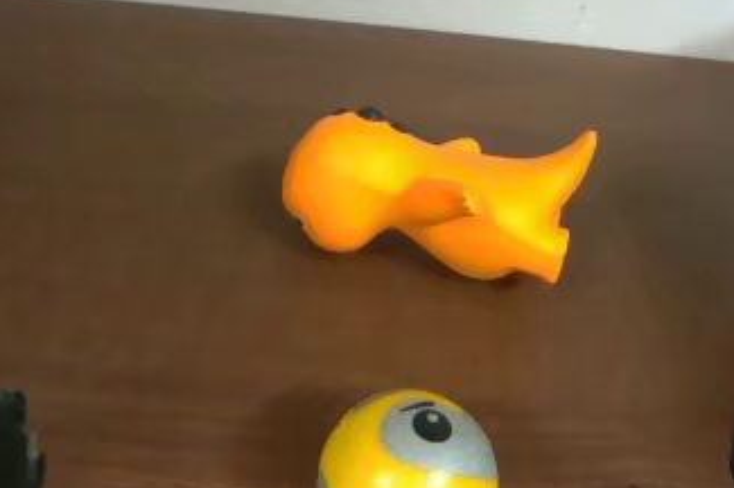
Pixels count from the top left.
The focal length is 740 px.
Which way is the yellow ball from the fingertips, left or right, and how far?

right: 0.5 cm

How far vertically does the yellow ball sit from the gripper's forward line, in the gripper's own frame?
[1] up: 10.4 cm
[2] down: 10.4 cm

2

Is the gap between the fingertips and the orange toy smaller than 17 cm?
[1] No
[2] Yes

1

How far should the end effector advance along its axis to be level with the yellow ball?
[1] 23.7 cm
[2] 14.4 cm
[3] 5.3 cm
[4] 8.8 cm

4

